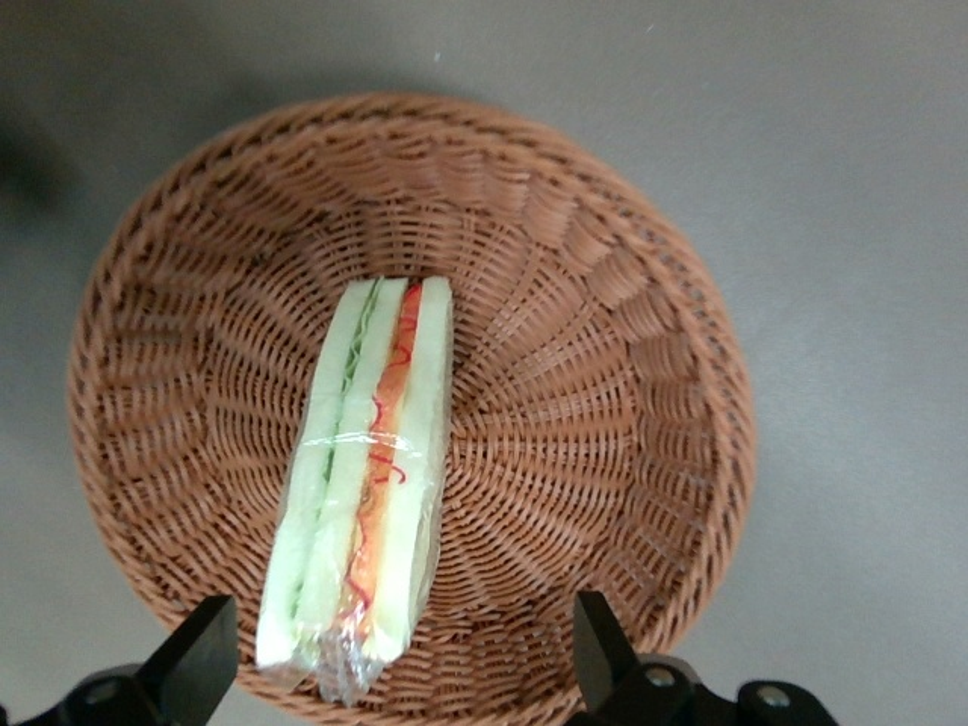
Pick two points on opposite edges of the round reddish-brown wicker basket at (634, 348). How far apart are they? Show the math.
True size ≈ 28.6 cm
Edges: (70, 409), (752, 409)
Size in the image = 752 - 70 = 682 px
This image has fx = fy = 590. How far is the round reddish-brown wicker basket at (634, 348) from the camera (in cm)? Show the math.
Distance from the camera = focal length * true size / size in the image = 590 * 28.6 / 682 = 24.7 cm
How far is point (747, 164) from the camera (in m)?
0.254
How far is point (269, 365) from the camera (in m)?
0.283
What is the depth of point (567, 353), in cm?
26.8
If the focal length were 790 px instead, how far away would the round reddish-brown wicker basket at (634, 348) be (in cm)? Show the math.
Distance from the camera = focal length * true size / size in the image = 790 * 28.6 / 682 = 33.1 cm
